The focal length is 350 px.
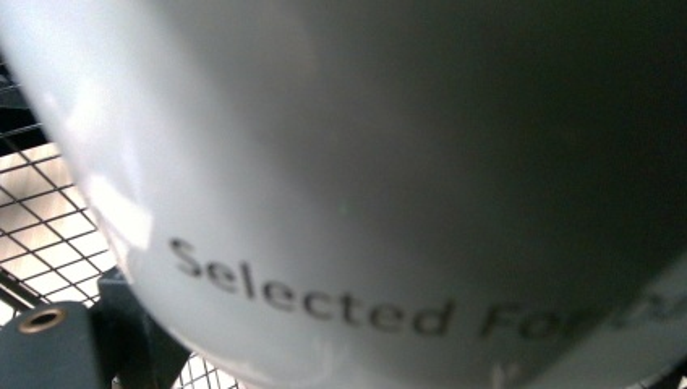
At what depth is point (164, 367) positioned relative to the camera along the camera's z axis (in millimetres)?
76

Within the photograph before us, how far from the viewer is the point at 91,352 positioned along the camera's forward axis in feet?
0.200

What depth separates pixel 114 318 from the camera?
0.072 meters

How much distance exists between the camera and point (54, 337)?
0.206 feet
